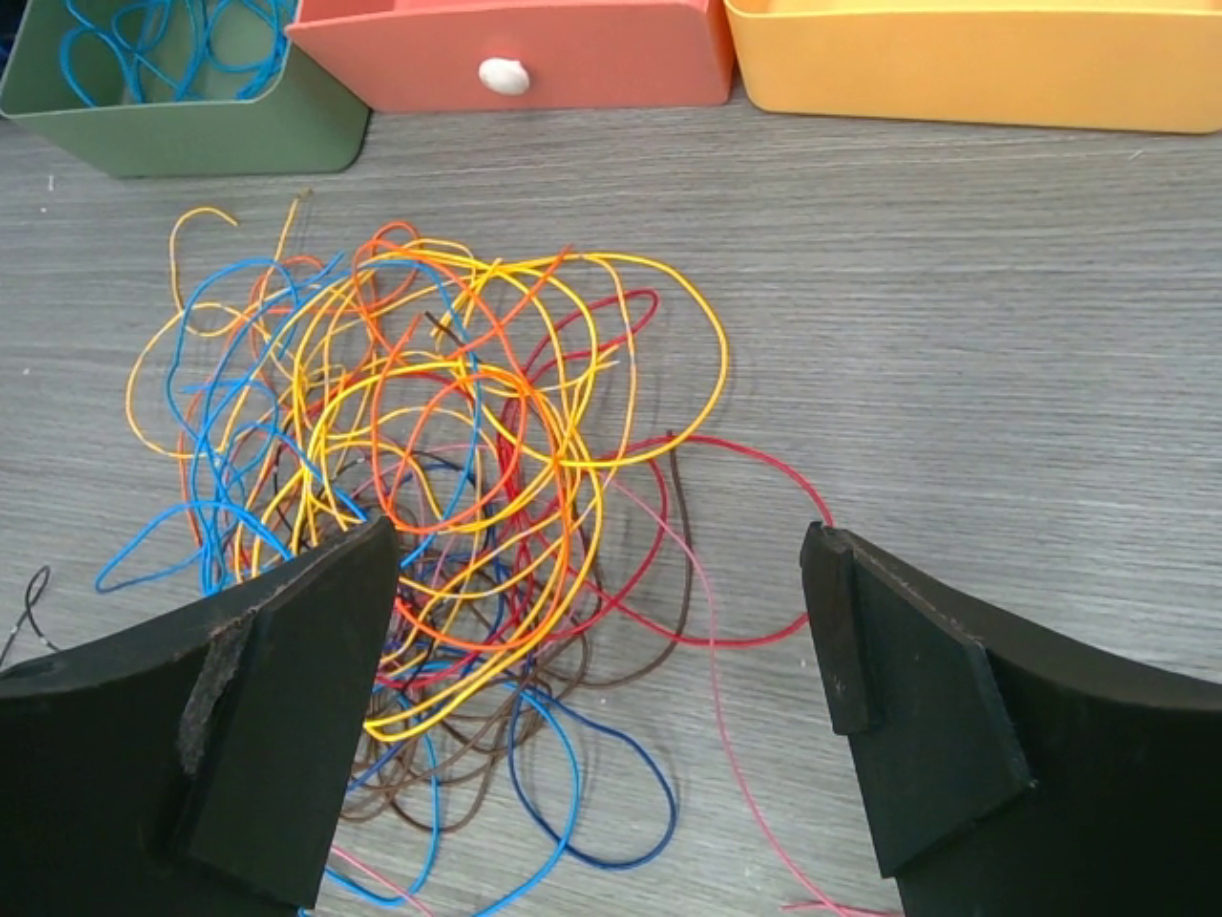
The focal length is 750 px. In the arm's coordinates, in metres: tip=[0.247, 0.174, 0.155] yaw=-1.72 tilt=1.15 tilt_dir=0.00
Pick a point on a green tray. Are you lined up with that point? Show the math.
Green tray: at (308, 123)
Where the gripper would land if lowered straight down: (726, 597)
Offset right in the picture ~ -0.177 m
Offset up in the picture ~ 0.213 m
Picture right, in the arm's axes = (cos(yaw), sin(yaw)) = (cos(-1.72), sin(-1.72)) = (-0.149, -0.989)
Picture up, in the arm's axes = (-sin(yaw), cos(yaw)) = (0.989, -0.149)
Move = offset right * picture right + offset up * picture up = -0.177 * (-0.149, -0.989) + 0.213 * (0.989, -0.149) = (0.237, 0.143) m
Goal = tip + move = (0.247, 0.174) + (0.237, 0.143) = (0.484, 0.317) m
Length of the move = sqrt(0.237**2 + 0.143**2) = 0.277 m
Lined up (within 0.02 m)? 0.277 >= 0.02, so no
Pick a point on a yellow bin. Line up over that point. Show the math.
Yellow bin: at (1114, 65)
Where the gripper would land if lowered straight down: (726, 597)
Offset right in the picture ~ 0.139 m
Offset up in the picture ~ 0.164 m
Picture right, in the arm's axes = (cos(yaw), sin(yaw)) = (cos(-1.72), sin(-1.72)) = (-0.149, -0.989)
Picture up, in the arm's axes = (-sin(yaw), cos(yaw)) = (0.989, -0.149)
Move = offset right * picture right + offset up * picture up = 0.139 * (-0.149, -0.989) + 0.164 * (0.989, -0.149) = (0.141, -0.162) m
Goal = tip + move = (0.247, 0.174) + (0.141, -0.162) = (0.388, 0.012) m
Length of the move = sqrt(0.141**2 + (-0.162)**2) = 0.215 m
Lined up before the move (within 0.02 m)? 0.215 >= 0.02, so no
